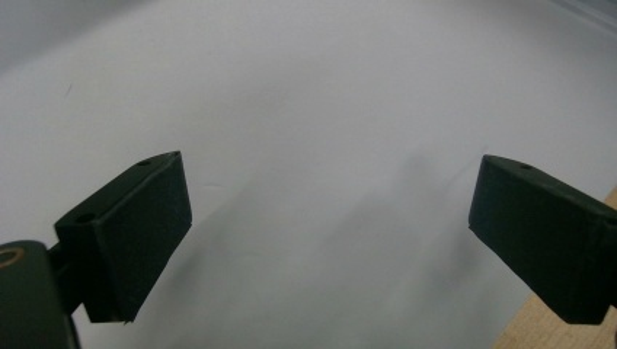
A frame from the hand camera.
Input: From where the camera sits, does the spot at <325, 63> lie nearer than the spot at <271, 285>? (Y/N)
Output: N.
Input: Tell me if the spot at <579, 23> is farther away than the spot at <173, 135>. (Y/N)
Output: Y.
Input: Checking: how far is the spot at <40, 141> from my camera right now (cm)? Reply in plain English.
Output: Approximately 12.6 centimeters.
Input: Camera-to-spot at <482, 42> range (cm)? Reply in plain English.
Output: Roughly 15.4 centimeters.
